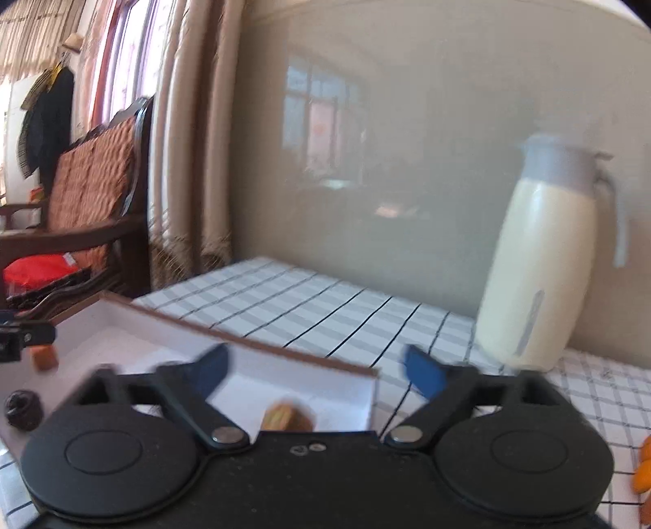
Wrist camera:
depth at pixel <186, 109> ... 50.6 cm.
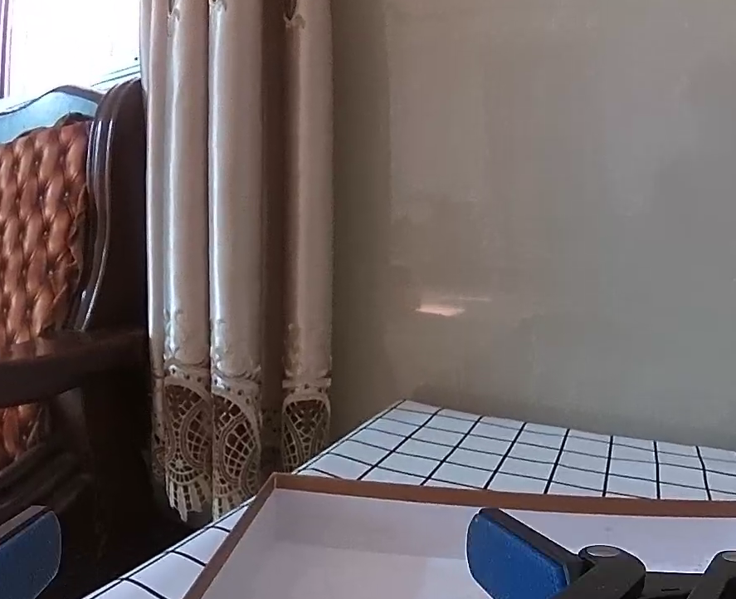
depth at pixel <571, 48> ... 61.4 cm.
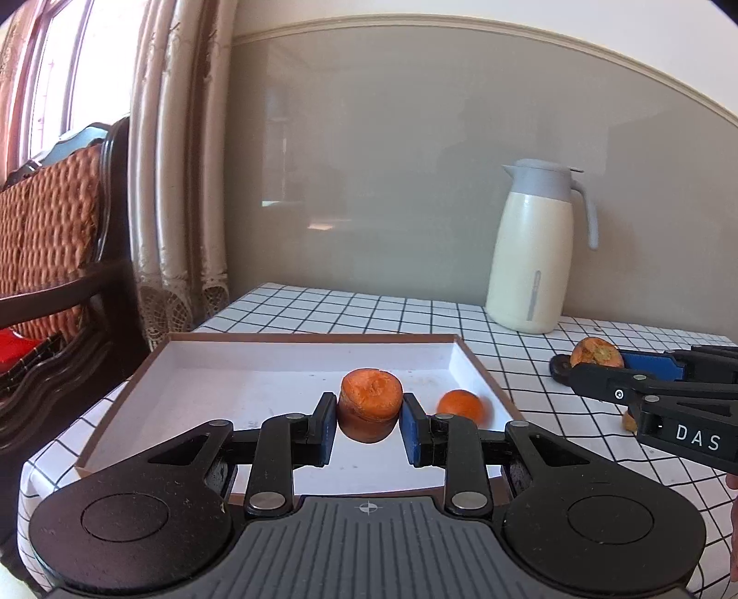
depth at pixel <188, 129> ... 51.8 cm.
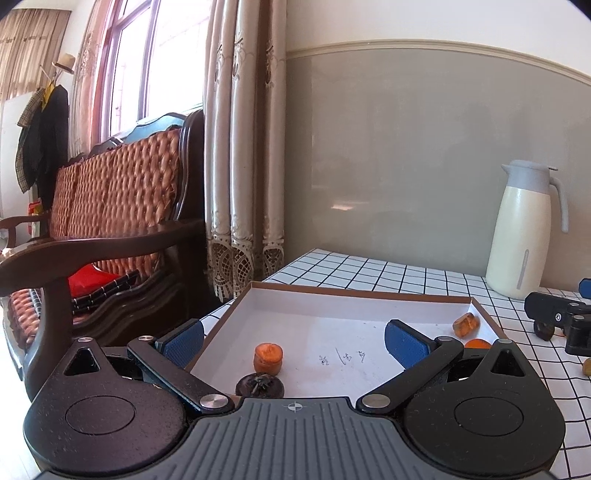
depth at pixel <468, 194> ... 53.1 cm.
